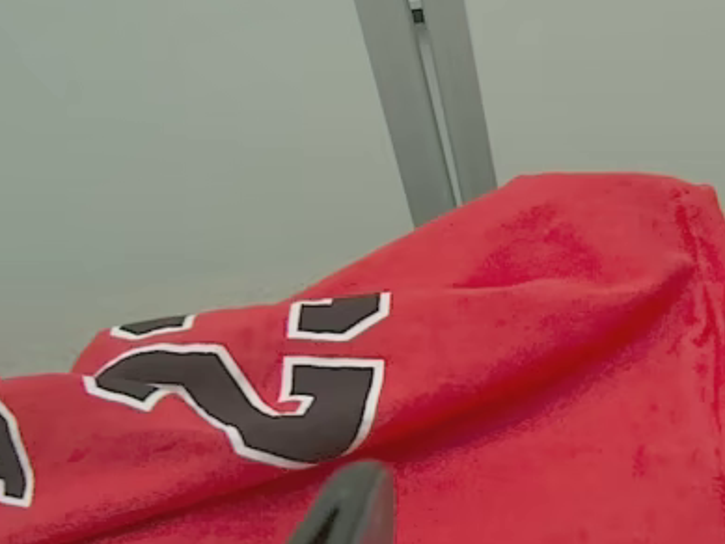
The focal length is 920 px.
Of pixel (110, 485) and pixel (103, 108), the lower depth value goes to pixel (110, 485).
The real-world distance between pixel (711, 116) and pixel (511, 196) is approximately 38.8 cm.
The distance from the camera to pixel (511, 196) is 35.1 cm.
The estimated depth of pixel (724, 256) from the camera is 32.3 cm.
